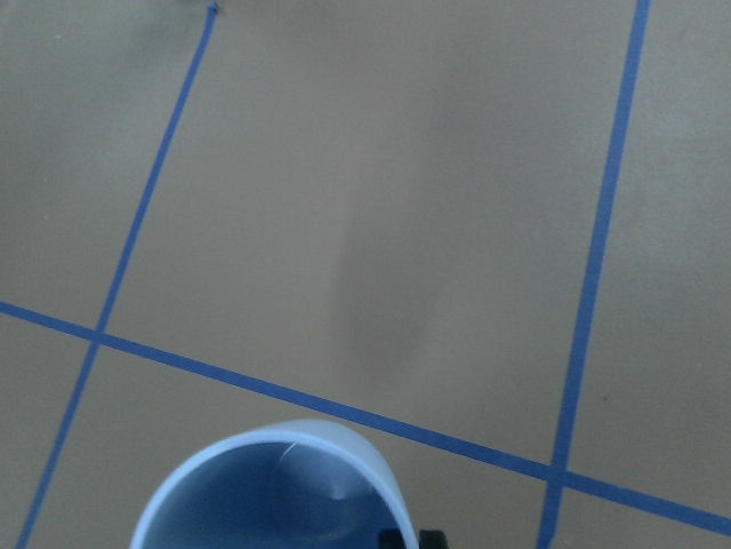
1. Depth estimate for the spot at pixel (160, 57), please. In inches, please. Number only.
21.4
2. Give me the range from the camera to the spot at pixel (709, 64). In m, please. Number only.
0.390
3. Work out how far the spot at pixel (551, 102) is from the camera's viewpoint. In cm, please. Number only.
41.6
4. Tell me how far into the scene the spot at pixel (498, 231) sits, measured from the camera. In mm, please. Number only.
399
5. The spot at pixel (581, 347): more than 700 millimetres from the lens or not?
No.
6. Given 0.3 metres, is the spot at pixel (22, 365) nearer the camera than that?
No.
